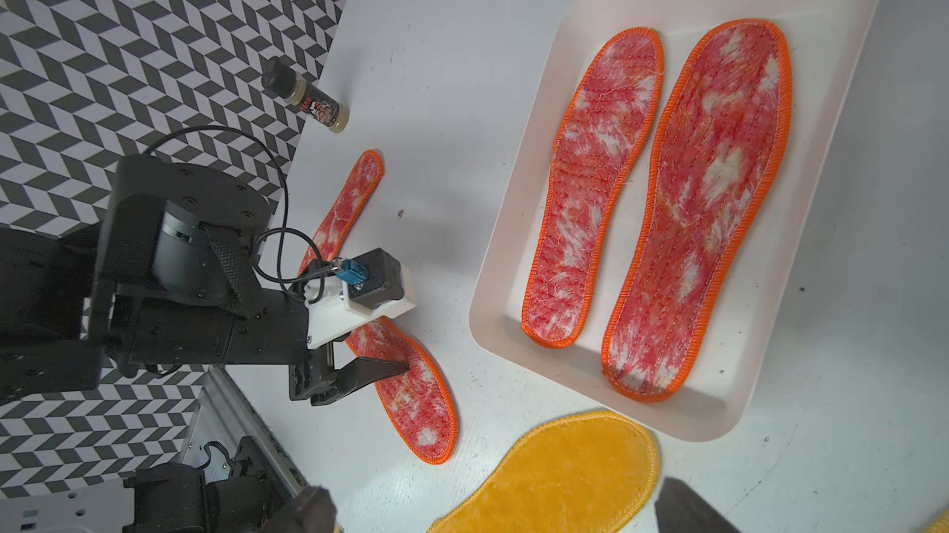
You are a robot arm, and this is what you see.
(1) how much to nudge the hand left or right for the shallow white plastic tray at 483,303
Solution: Around 12 mm right.
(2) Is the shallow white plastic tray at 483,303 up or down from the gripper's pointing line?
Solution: Move down.
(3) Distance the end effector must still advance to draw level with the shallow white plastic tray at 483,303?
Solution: 198 mm.
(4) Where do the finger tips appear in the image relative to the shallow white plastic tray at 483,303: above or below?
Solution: The finger tips appear below the shallow white plastic tray at 483,303 in the image.
